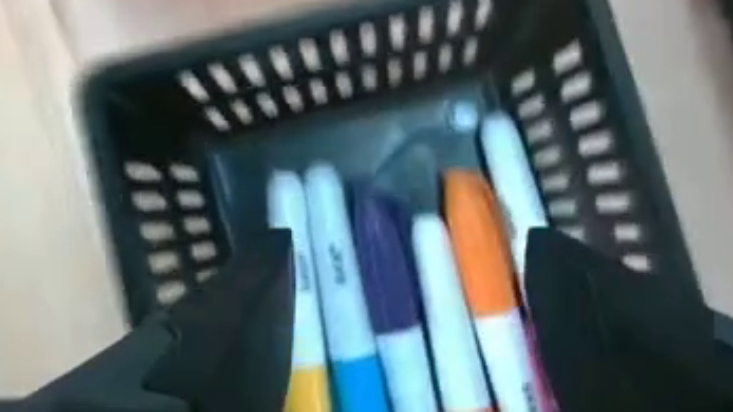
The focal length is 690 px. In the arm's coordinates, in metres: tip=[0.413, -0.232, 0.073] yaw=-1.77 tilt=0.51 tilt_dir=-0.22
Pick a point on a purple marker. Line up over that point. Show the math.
Purple marker: pixel (381, 222)
Where the gripper would land: (381, 242)
Gap right in the image ≈ 0.000 m
Gap up in the image ≈ 0.005 m
Image right, in the arm's axes = (cos(yaw), sin(yaw)) = (cos(-1.77), sin(-1.77)) = (-0.198, -0.980)
Image up, in the arm's axes = (-sin(yaw), cos(yaw)) = (0.980, -0.198)
Move = gap right × image right + gap up × image up = 0.000 × (-0.198, -0.980) + 0.005 × (0.980, -0.198) = (0.005, -0.001) m
Target = tip + move = (0.413, -0.232) + (0.005, -0.001) = (0.418, -0.233) m
Distance to move = √(0.005² + (-0.001)²) = 0.005 m
Lined up before moving (within 0.02 m)? 0.005 < 0.02, so yes
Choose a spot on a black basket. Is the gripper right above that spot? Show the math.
Black basket: pixel (284, 96)
Where the gripper would land: (381, 242)
Gap right in the image ≈ -0.025 m
Gap up in the image ≈ 0.037 m
Image right, in the arm's axes = (cos(yaw), sin(yaw)) = (cos(-1.77), sin(-1.77)) = (-0.198, -0.980)
Image up, in the arm's axes = (-sin(yaw), cos(yaw)) = (0.980, -0.198)
Move = gap right × image right + gap up × image up = -0.025 × (-0.198, -0.980) + 0.037 × (0.980, -0.198) = (0.041, 0.017) m
Target = tip + move = (0.413, -0.232) + (0.041, 0.017) = (0.454, -0.215) m
Distance to move = √(0.041² + 0.017²) = 0.044 m
Lined up (within 0.02 m)? 0.044 ≥ 0.02, so no
